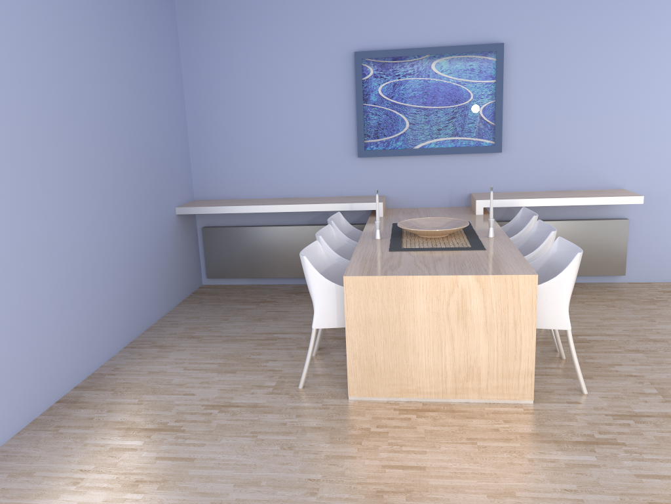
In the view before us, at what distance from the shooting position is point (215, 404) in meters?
3.27

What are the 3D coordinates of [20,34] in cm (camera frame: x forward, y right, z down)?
(313, -169, -117)

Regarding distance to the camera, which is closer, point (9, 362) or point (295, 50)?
point (9, 362)

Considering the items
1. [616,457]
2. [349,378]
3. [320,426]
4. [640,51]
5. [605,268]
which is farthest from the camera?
[605,268]

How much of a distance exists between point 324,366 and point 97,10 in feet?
9.21

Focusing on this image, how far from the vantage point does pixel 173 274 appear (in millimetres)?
5057

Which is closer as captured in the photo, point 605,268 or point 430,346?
point 430,346

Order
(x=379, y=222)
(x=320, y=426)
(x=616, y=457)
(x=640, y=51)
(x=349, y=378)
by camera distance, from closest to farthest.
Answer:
(x=616, y=457)
(x=320, y=426)
(x=349, y=378)
(x=379, y=222)
(x=640, y=51)

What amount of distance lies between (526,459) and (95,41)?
11.9 feet

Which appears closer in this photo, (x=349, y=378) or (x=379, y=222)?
(x=349, y=378)

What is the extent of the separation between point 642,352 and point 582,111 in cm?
221

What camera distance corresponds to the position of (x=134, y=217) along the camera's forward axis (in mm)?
4363

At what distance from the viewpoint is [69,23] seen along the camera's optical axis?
3.57 metres

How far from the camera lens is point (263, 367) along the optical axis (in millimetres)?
3738

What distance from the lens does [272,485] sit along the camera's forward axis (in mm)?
2523

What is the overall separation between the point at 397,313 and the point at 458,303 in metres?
0.32

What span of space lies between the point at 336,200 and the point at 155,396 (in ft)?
7.85

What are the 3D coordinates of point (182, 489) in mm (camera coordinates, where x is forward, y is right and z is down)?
(2525, -665, 1029)

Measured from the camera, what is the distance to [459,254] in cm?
346

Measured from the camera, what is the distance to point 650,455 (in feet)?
8.60

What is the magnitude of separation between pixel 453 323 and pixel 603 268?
270 cm

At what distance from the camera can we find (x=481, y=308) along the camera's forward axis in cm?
304

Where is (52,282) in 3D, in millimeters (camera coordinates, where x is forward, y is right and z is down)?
(3369, -1643, 177)
